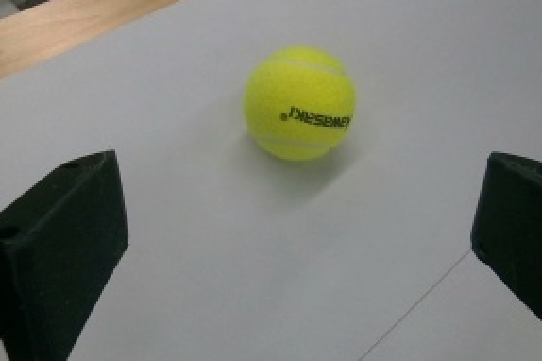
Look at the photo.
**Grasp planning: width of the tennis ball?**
approx. 63 millimetres

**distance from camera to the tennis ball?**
approx. 216 millimetres

